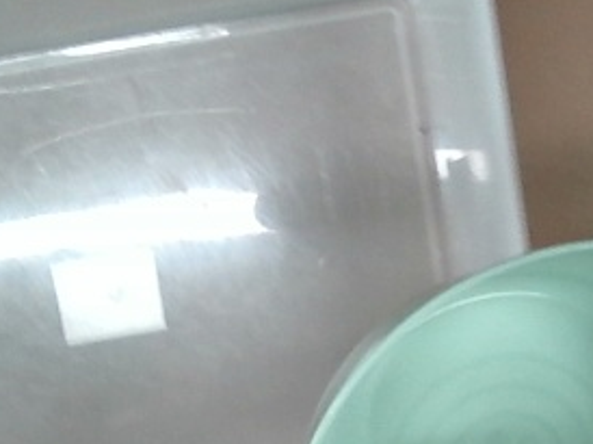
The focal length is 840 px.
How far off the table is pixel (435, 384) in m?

0.170

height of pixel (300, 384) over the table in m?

0.000

